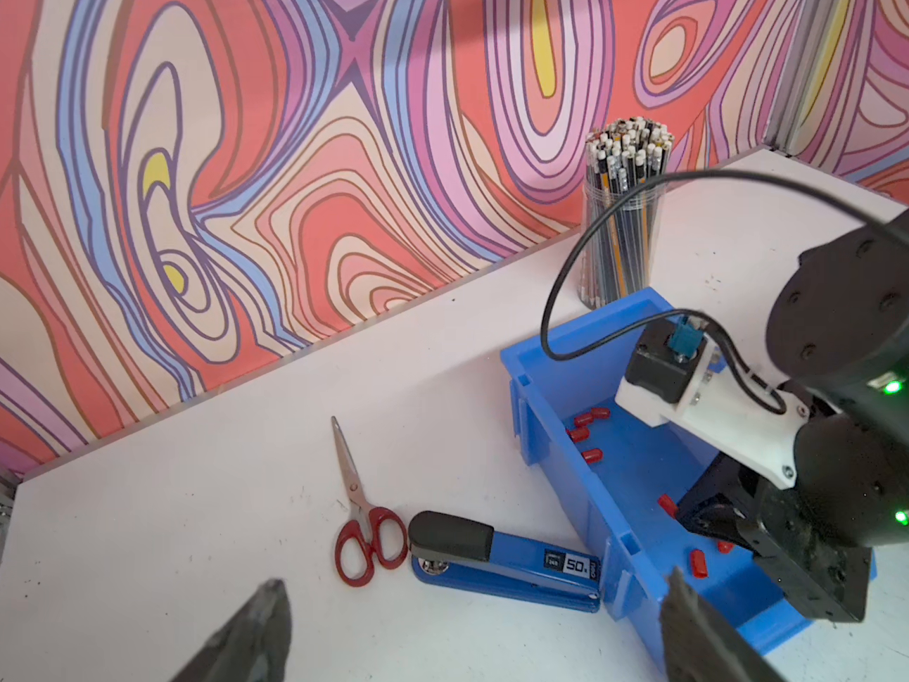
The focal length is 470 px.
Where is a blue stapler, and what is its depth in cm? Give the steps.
Location: (511, 563)
Opposite edges: (410, 543), (599, 579)
Size in the image = sqrt((599 - 410)**2 + (579 - 543)**2) = 192 px
Real size ~ 14.0 cm
Depth = focal length * real size / size in the image = 470 * 14.0 / 192 = 34.3 cm
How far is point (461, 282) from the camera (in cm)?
65.2
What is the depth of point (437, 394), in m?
0.52
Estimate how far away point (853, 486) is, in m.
0.21
